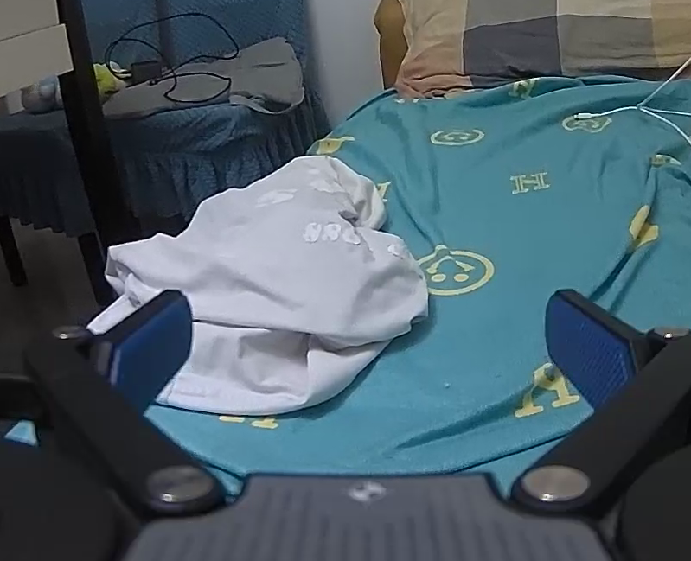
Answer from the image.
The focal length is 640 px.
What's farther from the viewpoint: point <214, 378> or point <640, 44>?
point <640, 44>
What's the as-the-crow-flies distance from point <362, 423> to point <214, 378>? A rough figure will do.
roughly 112 millimeters
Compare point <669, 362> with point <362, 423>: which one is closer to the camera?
point <669, 362>
